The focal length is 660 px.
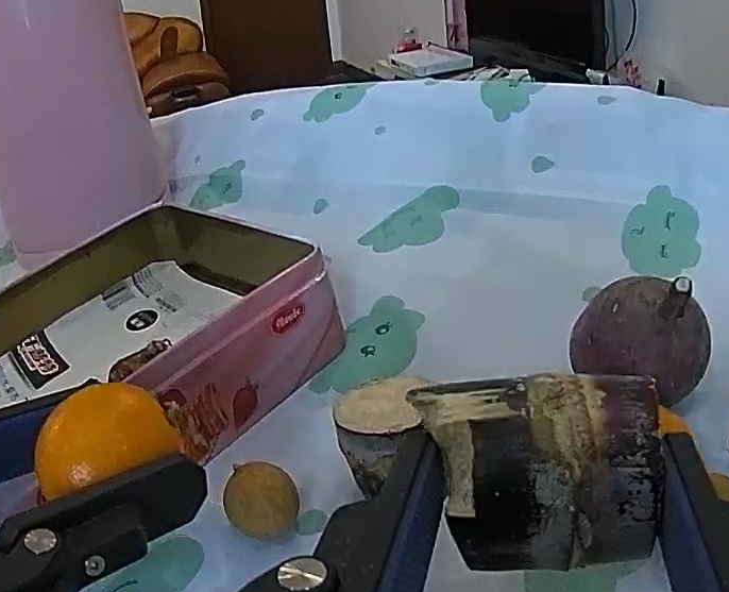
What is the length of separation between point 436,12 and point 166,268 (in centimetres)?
270.2

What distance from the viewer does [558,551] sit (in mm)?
103

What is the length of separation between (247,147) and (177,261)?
140 millimetres

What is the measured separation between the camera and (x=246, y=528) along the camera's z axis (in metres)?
0.198

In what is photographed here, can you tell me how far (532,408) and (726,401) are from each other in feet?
0.491

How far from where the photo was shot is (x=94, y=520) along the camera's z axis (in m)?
0.125

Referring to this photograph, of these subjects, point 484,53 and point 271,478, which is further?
point 484,53

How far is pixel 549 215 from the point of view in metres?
0.354

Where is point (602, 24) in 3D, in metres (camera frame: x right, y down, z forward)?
(0.611, -0.742, 1.575)

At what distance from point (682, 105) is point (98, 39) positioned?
0.386 meters

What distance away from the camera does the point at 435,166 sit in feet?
1.329

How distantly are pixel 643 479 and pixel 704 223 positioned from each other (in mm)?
260

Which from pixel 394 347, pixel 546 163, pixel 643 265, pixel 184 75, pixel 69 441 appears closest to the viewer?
pixel 69 441

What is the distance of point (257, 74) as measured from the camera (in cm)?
430.1

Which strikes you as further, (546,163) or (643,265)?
(546,163)

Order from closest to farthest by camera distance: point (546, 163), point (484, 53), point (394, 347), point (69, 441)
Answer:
point (69, 441) → point (394, 347) → point (546, 163) → point (484, 53)

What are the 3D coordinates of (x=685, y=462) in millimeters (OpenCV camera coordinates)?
(52, 28, 95)

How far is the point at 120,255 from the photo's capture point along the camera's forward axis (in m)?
0.358

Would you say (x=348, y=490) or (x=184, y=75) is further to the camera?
(x=184, y=75)

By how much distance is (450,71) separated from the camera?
7.145 ft

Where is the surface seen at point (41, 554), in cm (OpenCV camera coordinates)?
(-6.5, 4.8, 10.8)

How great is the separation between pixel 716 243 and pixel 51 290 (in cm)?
35.7

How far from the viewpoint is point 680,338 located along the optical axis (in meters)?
0.198
